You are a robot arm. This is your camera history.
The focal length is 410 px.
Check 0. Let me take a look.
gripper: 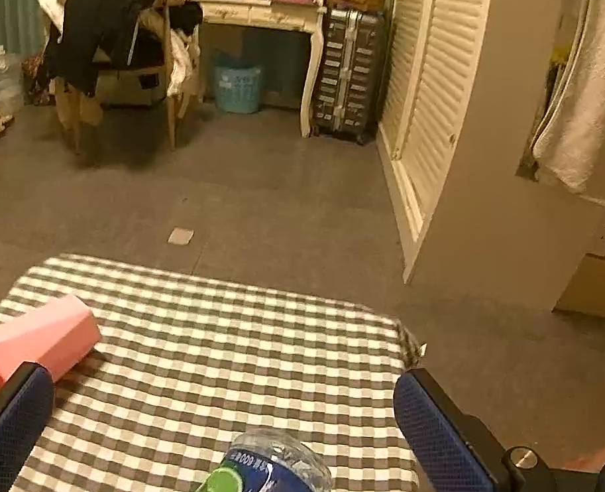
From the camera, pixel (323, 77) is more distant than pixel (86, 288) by 1.6 meters.
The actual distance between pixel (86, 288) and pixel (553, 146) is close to 1.1 meters.
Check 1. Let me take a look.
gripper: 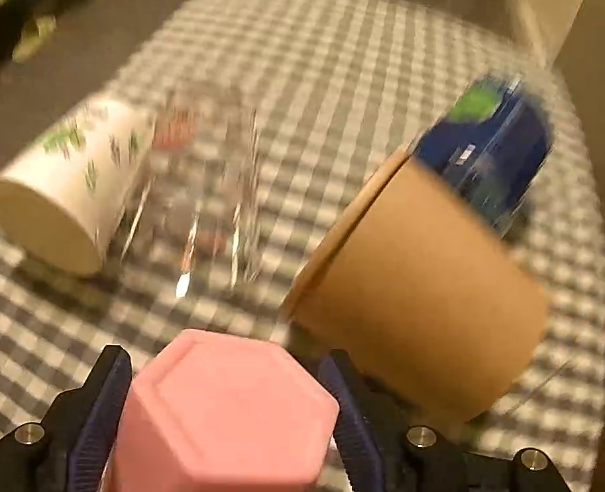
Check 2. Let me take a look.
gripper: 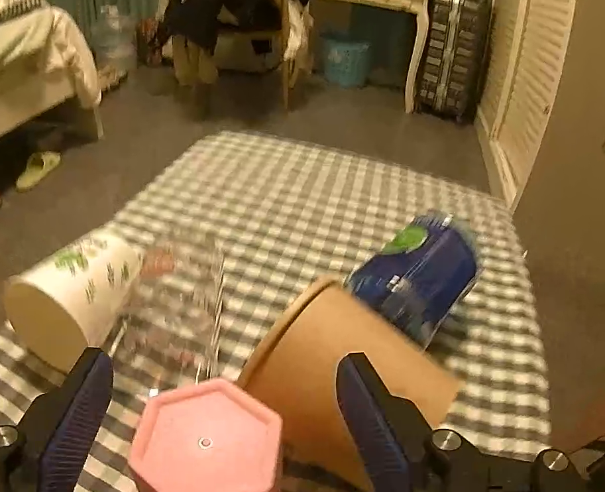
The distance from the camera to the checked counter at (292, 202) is 0.4 meters.
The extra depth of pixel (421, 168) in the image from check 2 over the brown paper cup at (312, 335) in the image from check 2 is 1.4 meters.
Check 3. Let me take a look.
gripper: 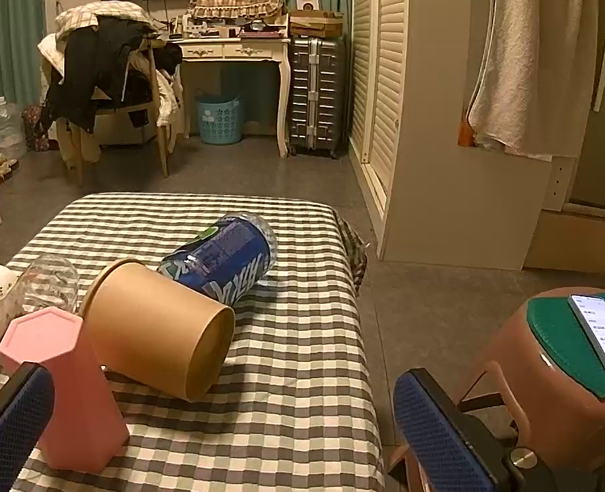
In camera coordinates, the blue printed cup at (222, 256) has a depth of 0.3 meters.
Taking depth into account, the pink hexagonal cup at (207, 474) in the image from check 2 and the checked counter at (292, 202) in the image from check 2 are 0.3 meters apart.
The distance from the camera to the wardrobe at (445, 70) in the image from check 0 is 1.3 meters.
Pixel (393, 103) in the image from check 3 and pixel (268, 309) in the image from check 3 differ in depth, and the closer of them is pixel (268, 309) in the image from check 3.
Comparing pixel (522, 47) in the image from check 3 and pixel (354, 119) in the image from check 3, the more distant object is pixel (354, 119) in the image from check 3.
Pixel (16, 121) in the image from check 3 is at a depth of 2.2 meters.
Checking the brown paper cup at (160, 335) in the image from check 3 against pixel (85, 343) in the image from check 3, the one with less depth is pixel (85, 343) in the image from check 3.
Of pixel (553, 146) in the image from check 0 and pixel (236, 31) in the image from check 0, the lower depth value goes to pixel (553, 146) in the image from check 0.
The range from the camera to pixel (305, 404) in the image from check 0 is 0.3 meters.
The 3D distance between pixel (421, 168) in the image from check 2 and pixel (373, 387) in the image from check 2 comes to 1.6 meters.
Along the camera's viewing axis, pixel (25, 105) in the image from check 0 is 2.1 meters out.
